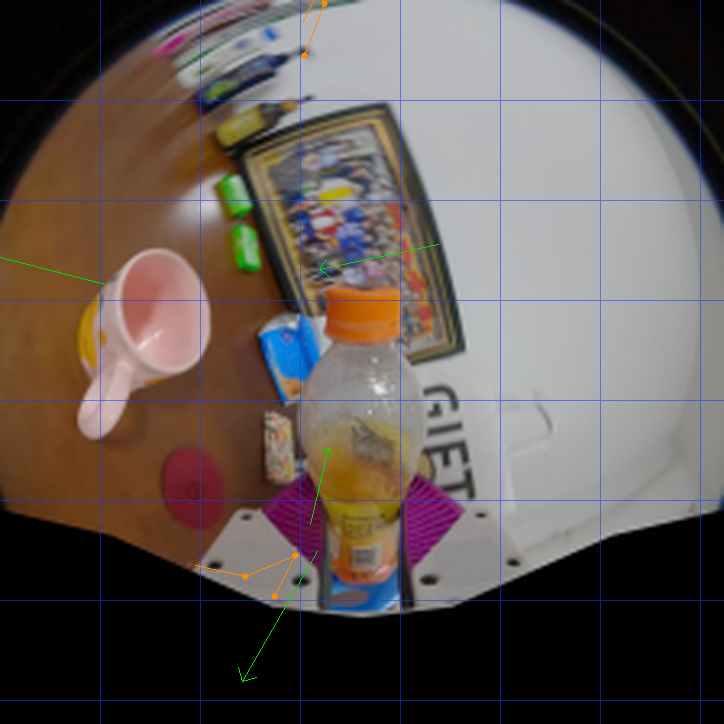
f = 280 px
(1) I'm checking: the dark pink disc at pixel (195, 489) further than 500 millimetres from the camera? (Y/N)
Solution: N
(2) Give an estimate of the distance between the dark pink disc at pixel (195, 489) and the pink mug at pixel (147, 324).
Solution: 175 millimetres
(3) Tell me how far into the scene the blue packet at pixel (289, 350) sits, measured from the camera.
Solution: 461 millimetres
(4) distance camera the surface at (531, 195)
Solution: 515 millimetres
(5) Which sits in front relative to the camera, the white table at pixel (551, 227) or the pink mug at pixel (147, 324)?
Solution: The pink mug
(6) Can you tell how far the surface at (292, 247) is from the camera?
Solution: 543 millimetres
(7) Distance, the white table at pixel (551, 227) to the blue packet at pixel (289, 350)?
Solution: 693 millimetres
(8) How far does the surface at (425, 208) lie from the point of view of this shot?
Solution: 517 millimetres
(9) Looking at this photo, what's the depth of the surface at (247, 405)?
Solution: 378 millimetres
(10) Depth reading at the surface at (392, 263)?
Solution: 578 millimetres
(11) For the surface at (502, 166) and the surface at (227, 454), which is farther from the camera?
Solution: The surface at (502, 166)
